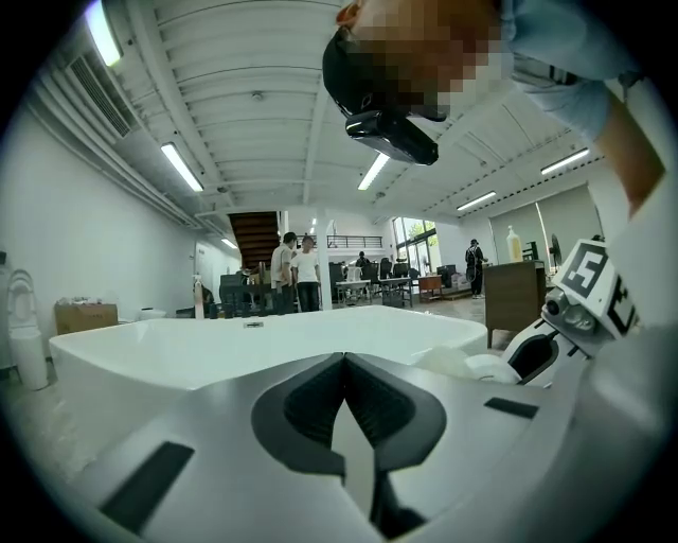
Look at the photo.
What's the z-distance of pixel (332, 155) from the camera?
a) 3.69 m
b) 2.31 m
b
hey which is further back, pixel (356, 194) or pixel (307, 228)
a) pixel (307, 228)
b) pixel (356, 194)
a
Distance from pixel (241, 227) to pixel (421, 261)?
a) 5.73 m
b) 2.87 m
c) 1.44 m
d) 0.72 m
a
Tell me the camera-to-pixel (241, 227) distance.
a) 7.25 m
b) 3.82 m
b
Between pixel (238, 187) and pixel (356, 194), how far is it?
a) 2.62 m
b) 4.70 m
a
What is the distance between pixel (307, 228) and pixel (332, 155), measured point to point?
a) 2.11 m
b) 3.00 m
b
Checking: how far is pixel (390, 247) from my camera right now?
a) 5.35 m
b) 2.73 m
a
